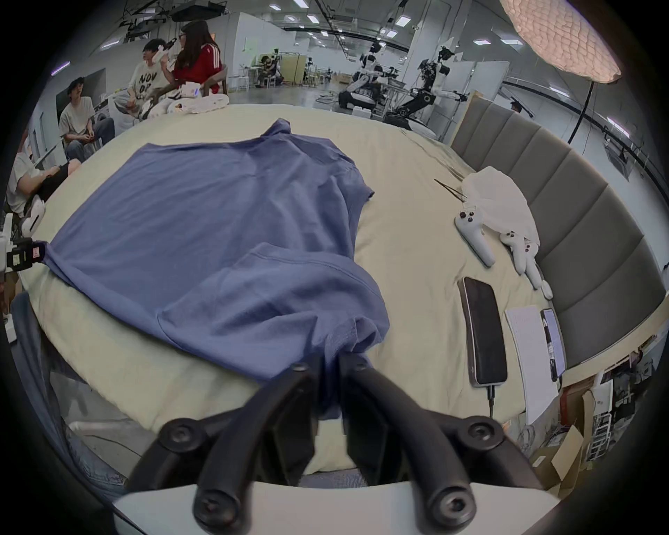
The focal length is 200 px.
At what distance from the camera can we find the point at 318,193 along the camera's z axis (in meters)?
0.304

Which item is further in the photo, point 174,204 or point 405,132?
point 405,132

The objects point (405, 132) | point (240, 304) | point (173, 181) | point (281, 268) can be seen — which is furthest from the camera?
point (405, 132)

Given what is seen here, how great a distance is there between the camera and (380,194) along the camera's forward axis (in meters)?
0.351

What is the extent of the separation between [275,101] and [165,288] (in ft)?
14.587

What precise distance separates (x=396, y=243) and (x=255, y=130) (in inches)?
20.31

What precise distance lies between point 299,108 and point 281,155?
2.070 feet

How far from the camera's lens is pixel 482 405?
0.159 metres

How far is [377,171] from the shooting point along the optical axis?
1.349 ft

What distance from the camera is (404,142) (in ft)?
2.059

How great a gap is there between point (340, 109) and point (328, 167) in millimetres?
3754

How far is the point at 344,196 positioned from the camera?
0.300 meters

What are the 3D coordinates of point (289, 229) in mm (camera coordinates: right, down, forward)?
(-57, -49, 242)

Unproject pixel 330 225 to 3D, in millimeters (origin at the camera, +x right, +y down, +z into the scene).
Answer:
(-6, -57, 260)

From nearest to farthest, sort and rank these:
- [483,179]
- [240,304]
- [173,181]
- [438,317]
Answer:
[240,304], [438,317], [173,181], [483,179]

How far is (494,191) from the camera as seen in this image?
386 mm

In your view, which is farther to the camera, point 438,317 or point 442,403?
point 438,317

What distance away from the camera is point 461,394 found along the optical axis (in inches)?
6.57

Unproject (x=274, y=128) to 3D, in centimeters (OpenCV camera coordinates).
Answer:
(-13.6, -31.3, 35.9)

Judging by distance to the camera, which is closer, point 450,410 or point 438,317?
point 450,410

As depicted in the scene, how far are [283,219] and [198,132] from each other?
0.541 m

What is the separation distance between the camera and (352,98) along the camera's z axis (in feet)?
9.068

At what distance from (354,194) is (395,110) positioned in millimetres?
2636
